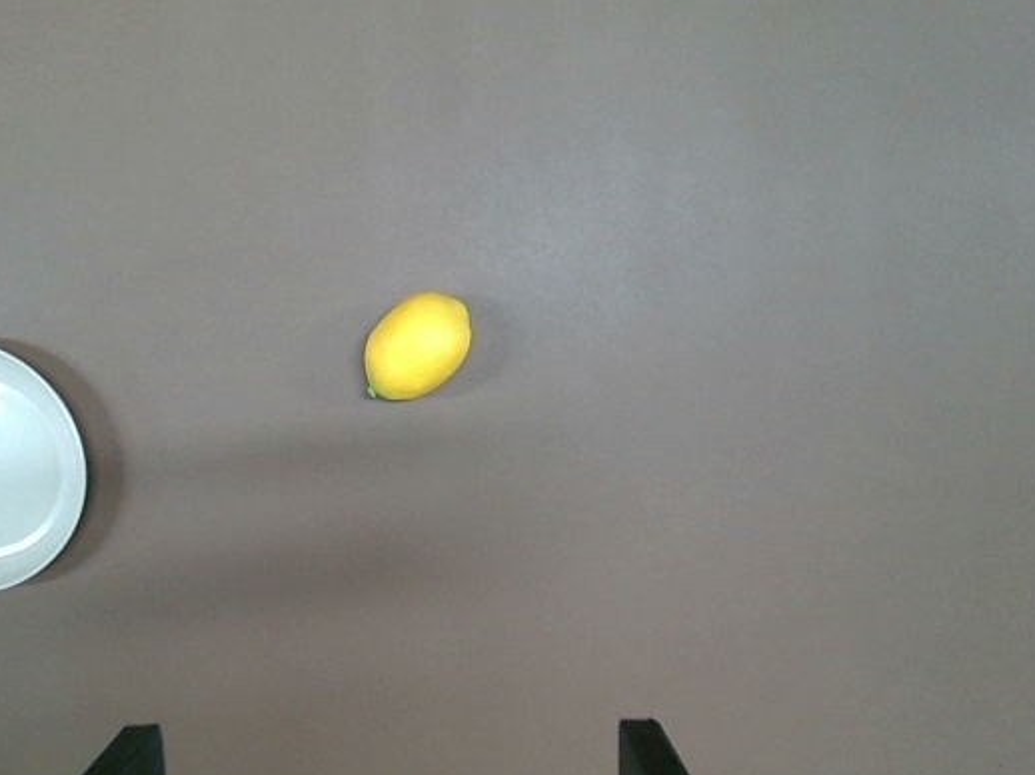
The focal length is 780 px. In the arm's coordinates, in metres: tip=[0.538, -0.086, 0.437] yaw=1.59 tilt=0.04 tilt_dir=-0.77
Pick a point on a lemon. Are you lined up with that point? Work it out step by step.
Lemon: pixel (420, 346)
Going straight down, the gripper lands at: (443, 443)
Gap right in the picture ≈ -0.013 m
Gap up in the picture ≈ 0.076 m
Picture right, in the arm's axes = (cos(yaw), sin(yaw)) = (cos(1.59), sin(1.59)) = (-0.019, 1.000)
Picture up, in the arm's axes = (-sin(yaw), cos(yaw)) = (-1.000, -0.019)
Move = gap right × picture right + gap up × picture up = -0.013 × (-0.019, 1.000) + 0.076 × (-1.000, -0.019) = (-0.076, -0.014) m
Target = tip + move = (0.538, -0.086) + (-0.076, -0.014) = (0.462, -0.100) m
Length of the move = √((-0.076)² + (-0.014)²) = 0.077 m
Lined up (within 0.02 m)? 0.077 ≥ 0.02, so no
